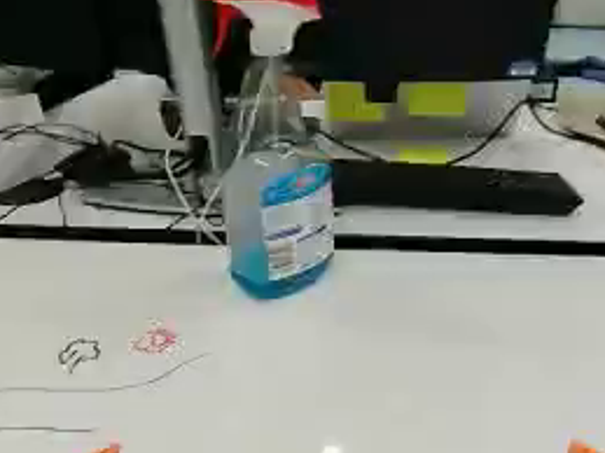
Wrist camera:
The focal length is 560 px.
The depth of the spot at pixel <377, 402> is 40.5 centimetres.
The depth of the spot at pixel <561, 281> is 55.8 centimetres.
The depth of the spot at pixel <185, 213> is 71.3 centimetres.
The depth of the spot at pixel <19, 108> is 86.7 centimetres.
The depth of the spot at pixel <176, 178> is 74.6 centimetres.
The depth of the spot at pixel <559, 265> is 58.9 centimetres.
